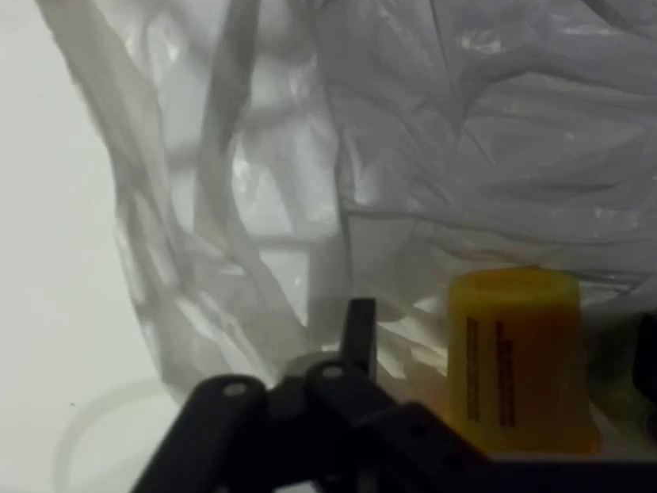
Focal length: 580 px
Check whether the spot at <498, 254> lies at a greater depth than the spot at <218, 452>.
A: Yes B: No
A
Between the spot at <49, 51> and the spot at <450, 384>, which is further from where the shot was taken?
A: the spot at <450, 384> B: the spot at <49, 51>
B
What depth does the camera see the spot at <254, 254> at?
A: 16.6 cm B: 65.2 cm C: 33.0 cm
A
